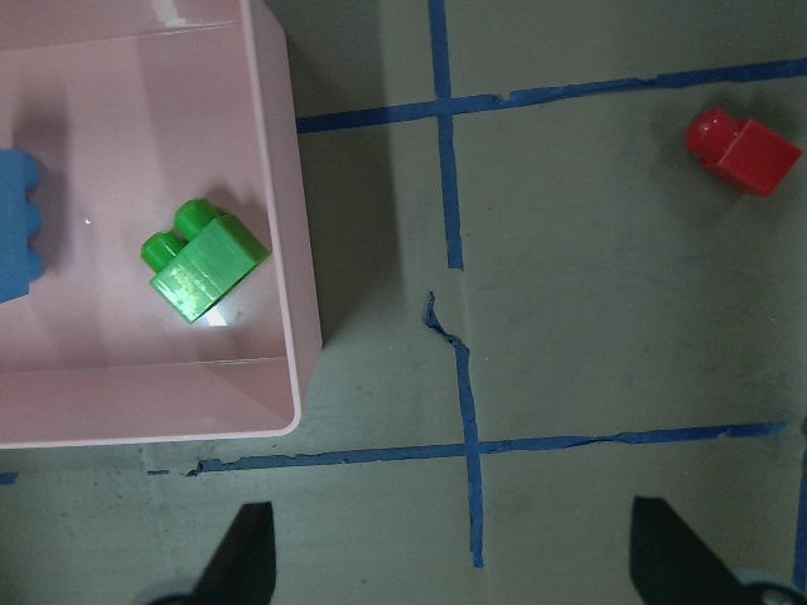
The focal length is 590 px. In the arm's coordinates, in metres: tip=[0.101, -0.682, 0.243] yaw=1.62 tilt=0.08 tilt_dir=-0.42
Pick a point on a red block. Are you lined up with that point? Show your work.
Red block: at (749, 156)
Going straight down, the gripper lands at: (437, 322)
Offset right in the picture ≈ 0.182 m
Offset up in the picture ≈ 0.104 m
Picture right, in the arm's axes = (cos(yaw), sin(yaw)) = (cos(1.62), sin(1.62)) = (-0.049, 0.999)
Picture up, in the arm's axes = (-sin(yaw), cos(yaw)) = (-0.999, -0.049)
Move = offset right × picture right + offset up × picture up = 0.182 × (-0.049, 0.999) + 0.104 × (-0.999, -0.049) = (-0.113, 0.177) m
Target = tip + move = (0.101, -0.682) + (-0.113, 0.177) = (-0.012, -0.505) m
Distance to move = √((-0.113)² + 0.177²) = 0.210 m
Lined up (within 0.02 m)? 0.210 ≥ 0.02, so no
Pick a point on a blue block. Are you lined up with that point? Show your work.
Blue block: at (20, 265)
Going straight down, the gripper lands at: (437, 322)
Offset right in the picture ≈ -0.267 m
Offset up in the picture ≈ 0.046 m
Picture right, in the arm's axes = (cos(yaw), sin(yaw)) = (cos(1.62), sin(1.62)) = (-0.049, 0.999)
Picture up, in the arm's axes = (-sin(yaw), cos(yaw)) = (-0.999, -0.049)
Move = offset right × picture right + offset up × picture up = -0.267 × (-0.049, 0.999) + 0.046 × (-0.999, -0.049) = (-0.033, -0.269) m
Target = tip + move = (0.101, -0.682) + (-0.033, -0.269) = (0.068, -0.951) m
Distance to move = √((-0.033)² + (-0.269)²) = 0.271 m
Lined up (within 0.02 m)? 0.271 ≥ 0.02, so no
